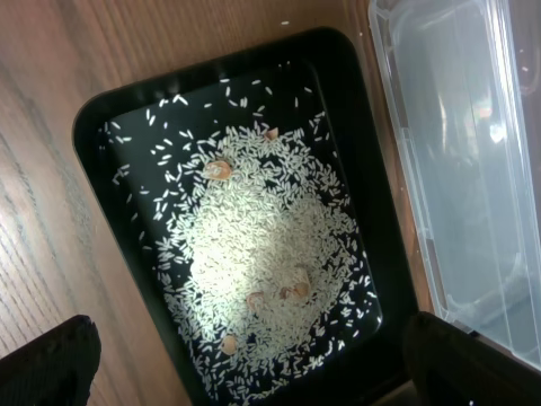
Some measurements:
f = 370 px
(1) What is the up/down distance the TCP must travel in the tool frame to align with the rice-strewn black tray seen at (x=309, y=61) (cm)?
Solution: Up 4.7 cm.
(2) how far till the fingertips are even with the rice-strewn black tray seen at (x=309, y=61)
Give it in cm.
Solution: 22.4 cm.
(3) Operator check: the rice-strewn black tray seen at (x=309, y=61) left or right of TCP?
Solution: Right.
